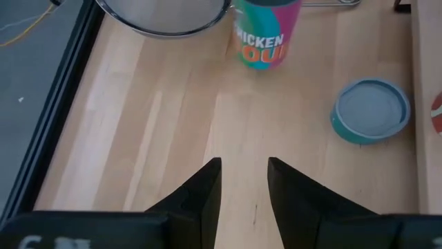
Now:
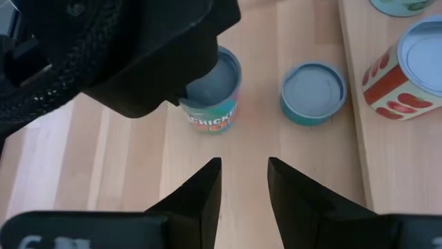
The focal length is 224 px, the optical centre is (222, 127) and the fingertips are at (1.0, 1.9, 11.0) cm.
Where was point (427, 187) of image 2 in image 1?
out of view
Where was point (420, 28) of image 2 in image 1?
out of view
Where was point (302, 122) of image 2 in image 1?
[352, 138]
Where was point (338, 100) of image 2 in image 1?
[398, 122]
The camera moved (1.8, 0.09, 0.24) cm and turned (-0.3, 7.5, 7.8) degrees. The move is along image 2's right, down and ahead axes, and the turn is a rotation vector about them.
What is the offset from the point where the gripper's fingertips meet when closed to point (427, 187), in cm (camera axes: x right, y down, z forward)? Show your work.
In image 1: out of view, so can't triangulate
Estimated depth ~ 18.1 cm
Right of the camera ~ 16.7 cm
Down from the camera ~ 5.0 cm
Offset = (right, down, depth) - fingertips = (16.7, 5.0, 18.1) - (1.0, 1.9, 11.0) = (15.7, 3.1, 7.1) cm
If I closed now, would that point be between the fingertips? no
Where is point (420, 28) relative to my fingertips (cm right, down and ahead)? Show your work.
In image 1: out of view, so can't triangulate
Estimated depth ~ 16.1 cm
Right of the camera ~ 14.4 cm
Down from the camera ~ -7.1 cm
Offset = (right, down, depth) - fingertips = (14.4, -7.1, 16.1) - (1.0, 1.9, 11.0) = (13.4, -9.0, 5.1) cm
If I closed now, would that point be between the fingertips? no
